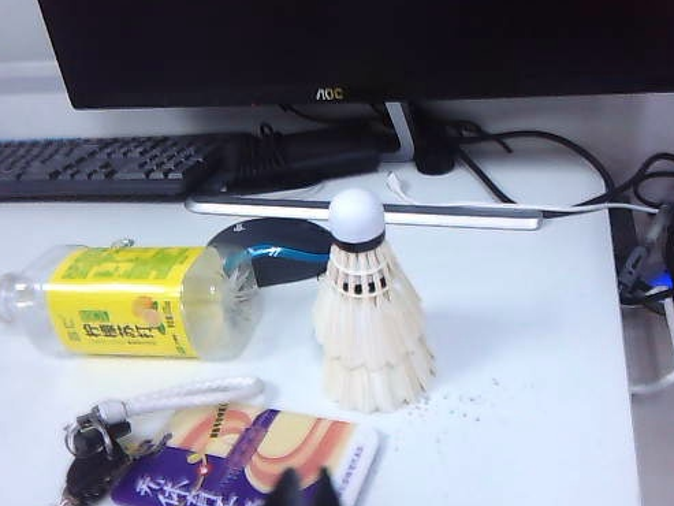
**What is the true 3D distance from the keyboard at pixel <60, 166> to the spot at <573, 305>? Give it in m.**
They're about 0.516 m apart.

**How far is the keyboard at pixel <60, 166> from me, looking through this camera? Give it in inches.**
The camera is 25.3 in from the keyboard at pixel <60, 166>.

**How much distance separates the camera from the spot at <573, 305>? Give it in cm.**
I'd estimate 36.8 cm.

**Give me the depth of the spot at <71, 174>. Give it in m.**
Estimated at 0.614 m.

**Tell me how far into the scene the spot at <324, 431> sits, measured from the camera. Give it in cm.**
I'd say 30.3 cm.

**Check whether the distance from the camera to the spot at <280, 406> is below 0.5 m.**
Yes

